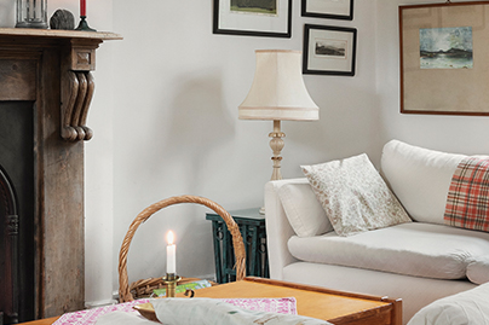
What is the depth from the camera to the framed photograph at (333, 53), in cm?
589.1
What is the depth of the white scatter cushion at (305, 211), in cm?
469.9
